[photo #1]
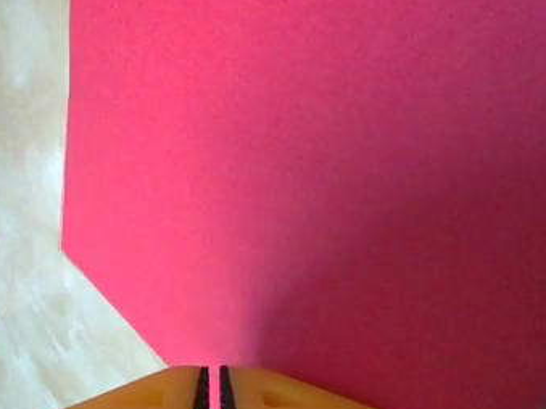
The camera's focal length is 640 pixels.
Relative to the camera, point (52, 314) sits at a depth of 6.1 inches.
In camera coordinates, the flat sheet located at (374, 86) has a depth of 2.8 inches.
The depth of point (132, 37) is 4.0 inches.
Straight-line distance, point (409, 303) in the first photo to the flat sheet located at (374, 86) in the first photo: 1.0 inches.
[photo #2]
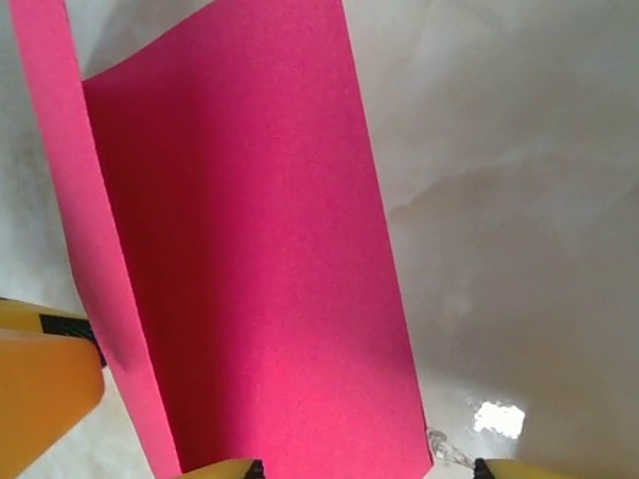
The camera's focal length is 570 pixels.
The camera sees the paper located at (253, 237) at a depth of 5.0 inches.
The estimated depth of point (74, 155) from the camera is 5.2 inches.
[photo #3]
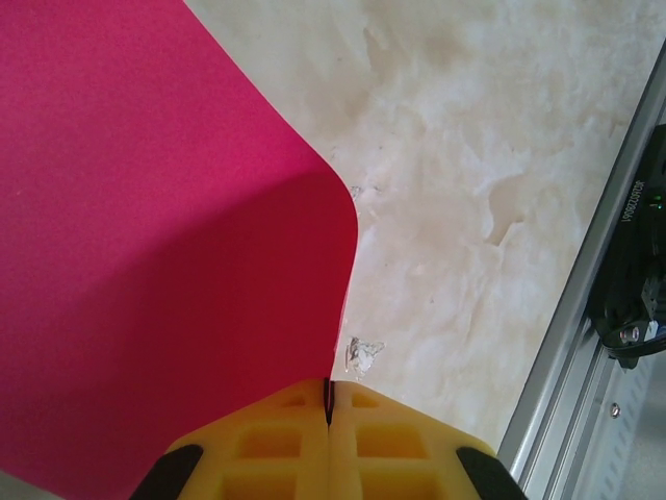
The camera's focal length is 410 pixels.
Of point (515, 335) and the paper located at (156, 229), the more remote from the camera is point (515, 335).
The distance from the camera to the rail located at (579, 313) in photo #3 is 9.7 inches.
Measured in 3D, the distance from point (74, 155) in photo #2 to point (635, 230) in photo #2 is 4.5 inches.
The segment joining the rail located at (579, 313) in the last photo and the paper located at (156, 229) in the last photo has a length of 9.7 inches.
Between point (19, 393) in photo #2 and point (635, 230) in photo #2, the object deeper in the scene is point (19, 393) in photo #2.
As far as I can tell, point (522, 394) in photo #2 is 3.5 inches from the camera.
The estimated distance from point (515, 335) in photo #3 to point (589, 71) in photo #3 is 7.2 inches.
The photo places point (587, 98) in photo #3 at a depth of 10.1 inches.
